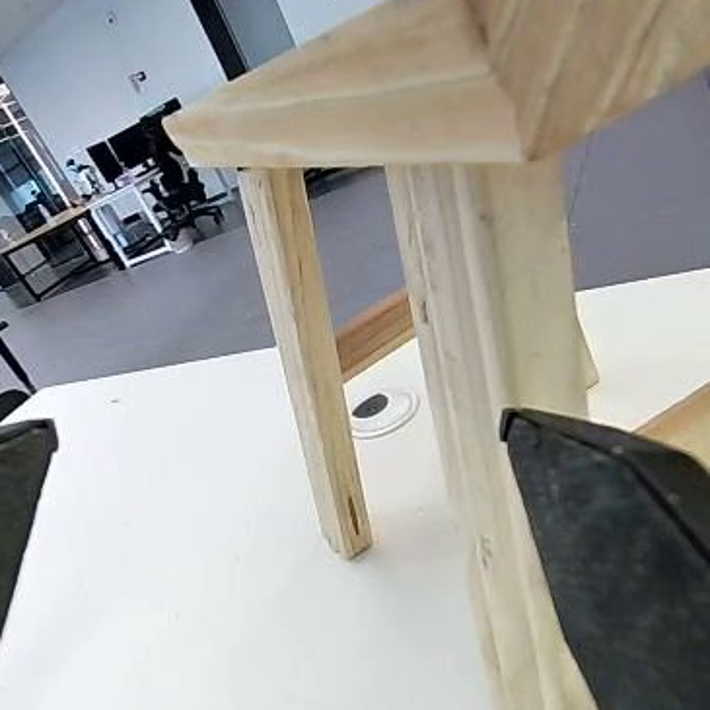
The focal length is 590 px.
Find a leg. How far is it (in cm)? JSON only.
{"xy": [277, 205], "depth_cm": 25.6}
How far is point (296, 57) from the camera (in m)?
0.12
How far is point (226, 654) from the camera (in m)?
0.33
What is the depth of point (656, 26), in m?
0.09
